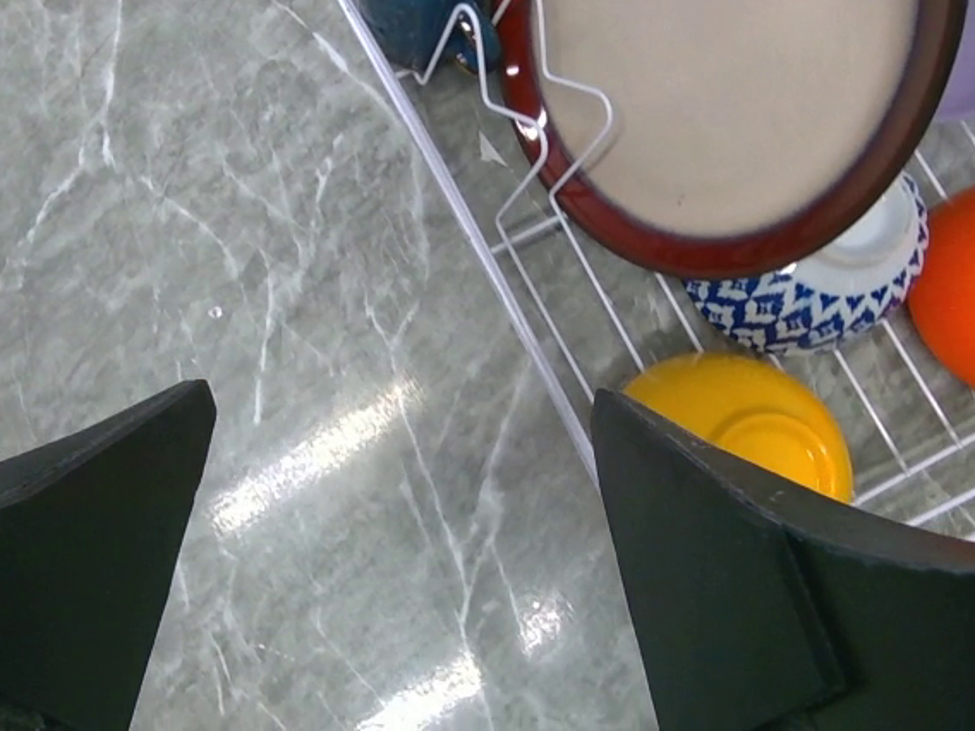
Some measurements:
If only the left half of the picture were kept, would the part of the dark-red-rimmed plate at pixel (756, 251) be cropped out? yes
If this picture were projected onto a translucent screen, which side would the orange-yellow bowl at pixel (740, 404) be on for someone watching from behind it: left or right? left
